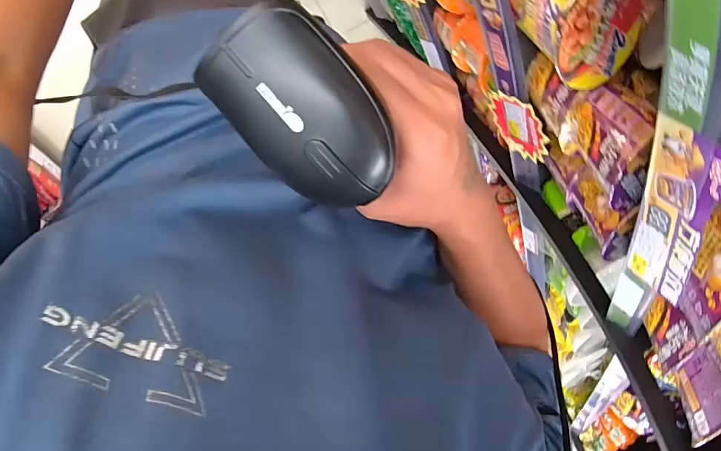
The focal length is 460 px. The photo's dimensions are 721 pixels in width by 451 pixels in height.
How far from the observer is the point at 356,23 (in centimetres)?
119.8

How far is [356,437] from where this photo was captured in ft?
0.56

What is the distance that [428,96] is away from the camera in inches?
8.71

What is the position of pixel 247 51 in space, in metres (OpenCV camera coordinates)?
(-0.047, -0.075, 0.180)

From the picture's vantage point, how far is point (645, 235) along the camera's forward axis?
0.39m

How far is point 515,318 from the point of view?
1.175 feet

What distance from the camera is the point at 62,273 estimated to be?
14.2cm

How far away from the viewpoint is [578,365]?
1172 mm

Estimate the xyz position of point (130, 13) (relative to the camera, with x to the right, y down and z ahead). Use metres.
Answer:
(-0.231, -0.218, 0.385)

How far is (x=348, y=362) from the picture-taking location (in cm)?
19.5

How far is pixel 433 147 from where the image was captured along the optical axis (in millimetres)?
223

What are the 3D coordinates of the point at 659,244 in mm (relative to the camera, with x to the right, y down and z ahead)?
(296, 25, 374)
